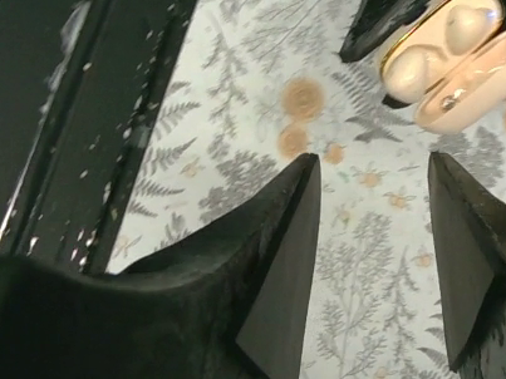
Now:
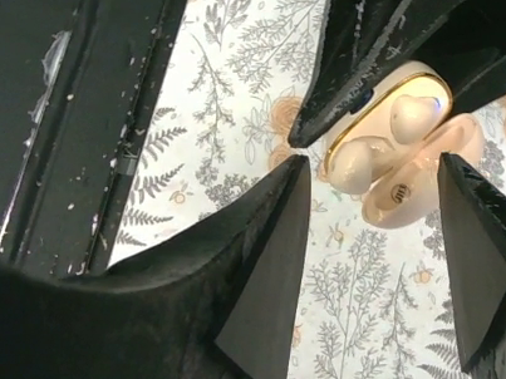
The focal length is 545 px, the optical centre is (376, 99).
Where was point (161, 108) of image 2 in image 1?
[176, 82]
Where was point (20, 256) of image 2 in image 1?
[32, 221]
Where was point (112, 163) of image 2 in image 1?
[125, 134]
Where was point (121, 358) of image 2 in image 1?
on the gripper
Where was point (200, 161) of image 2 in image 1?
[212, 136]
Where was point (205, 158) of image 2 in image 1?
[217, 134]
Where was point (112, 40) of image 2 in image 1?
[130, 13]
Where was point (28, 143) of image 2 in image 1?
[43, 110]
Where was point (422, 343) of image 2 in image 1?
[422, 326]
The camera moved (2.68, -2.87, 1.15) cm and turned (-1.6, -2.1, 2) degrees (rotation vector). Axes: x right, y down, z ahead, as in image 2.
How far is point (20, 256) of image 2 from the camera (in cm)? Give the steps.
Match in image 1: (32, 221)
Lens distortion: too large to triangulate
Depth ≈ 39.3 cm
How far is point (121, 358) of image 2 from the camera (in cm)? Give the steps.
Match in image 1: it moves with the camera, so can't triangulate
Depth ≈ 4.6 cm
